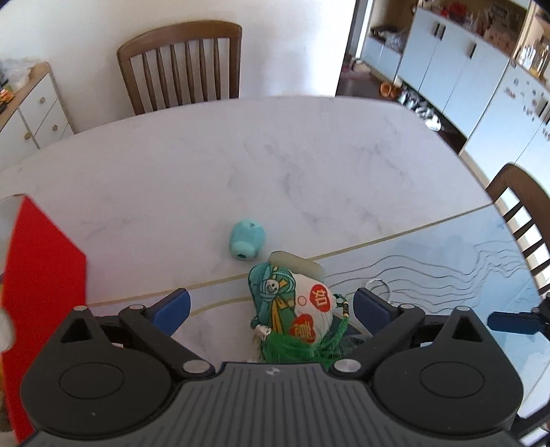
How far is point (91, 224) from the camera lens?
0.247 m

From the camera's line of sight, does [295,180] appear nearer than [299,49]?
Yes

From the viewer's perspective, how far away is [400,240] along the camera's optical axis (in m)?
0.264

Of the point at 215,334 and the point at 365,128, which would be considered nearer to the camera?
the point at 215,334

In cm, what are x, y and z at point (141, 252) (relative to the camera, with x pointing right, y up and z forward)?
(-13.1, -2.4, 23.5)

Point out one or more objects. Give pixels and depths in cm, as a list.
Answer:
- tasselled pouch [303, 309]: 17.7 cm

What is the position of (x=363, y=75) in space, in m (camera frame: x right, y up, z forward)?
(0.961, 1.618, 2.240)

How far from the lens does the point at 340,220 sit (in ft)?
0.894

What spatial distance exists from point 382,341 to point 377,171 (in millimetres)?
294

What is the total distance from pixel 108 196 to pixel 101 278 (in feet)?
0.354

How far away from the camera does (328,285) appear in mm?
232

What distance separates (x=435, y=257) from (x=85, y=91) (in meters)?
1.235

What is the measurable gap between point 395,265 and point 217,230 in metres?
0.189

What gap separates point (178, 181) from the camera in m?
0.287

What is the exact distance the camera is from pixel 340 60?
3.386 feet

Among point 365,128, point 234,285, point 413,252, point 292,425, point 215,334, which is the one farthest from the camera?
point 365,128

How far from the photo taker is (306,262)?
8.62 inches

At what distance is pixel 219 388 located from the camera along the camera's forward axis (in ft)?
0.169
